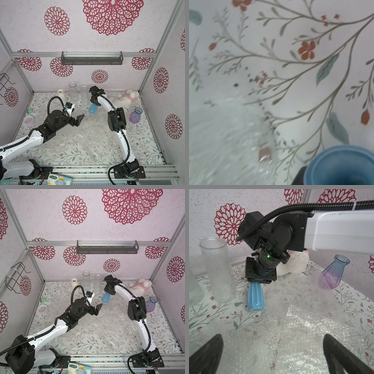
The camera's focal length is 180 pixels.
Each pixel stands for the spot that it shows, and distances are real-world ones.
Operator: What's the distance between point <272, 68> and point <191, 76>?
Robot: 3.5 inches
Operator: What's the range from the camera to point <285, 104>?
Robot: 6.5 inches
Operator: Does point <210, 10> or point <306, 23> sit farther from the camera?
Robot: point <210, 10>
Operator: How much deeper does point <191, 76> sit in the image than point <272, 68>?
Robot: 1.9 inches
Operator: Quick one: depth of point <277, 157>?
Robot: 6.8 inches
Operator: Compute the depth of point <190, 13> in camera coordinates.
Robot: 8.4 inches
